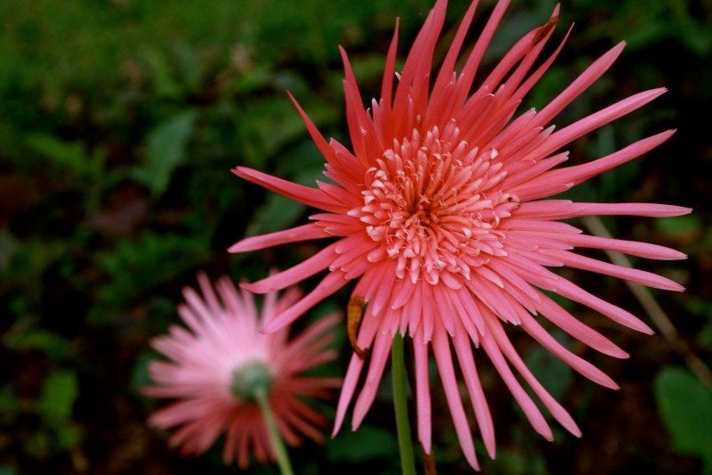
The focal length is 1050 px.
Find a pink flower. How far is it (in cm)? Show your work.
Position in the image: (238, 372)
Opposite edges: (149, 373), (339, 380)
Size in pixels = √((339 - 149)² + (380 - 373)²) = 190 px
Actual size ≈ 8.0 cm
Depth = focal length · actual size / size in pixels = 1050 · 8.0 / 190 = 44.2 cm
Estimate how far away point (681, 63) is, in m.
0.51
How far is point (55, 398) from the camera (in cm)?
53.1
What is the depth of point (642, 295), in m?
0.50
